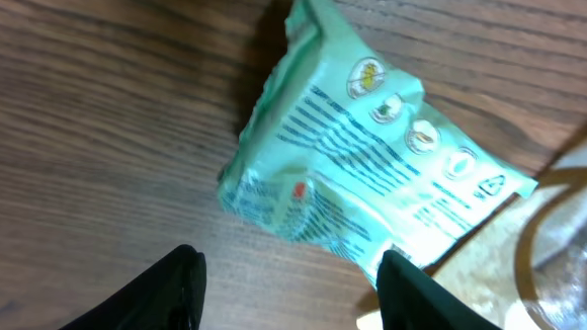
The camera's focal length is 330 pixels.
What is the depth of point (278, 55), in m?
0.119
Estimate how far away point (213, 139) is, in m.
0.133
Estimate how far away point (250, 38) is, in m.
0.117
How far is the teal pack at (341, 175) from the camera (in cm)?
11.5
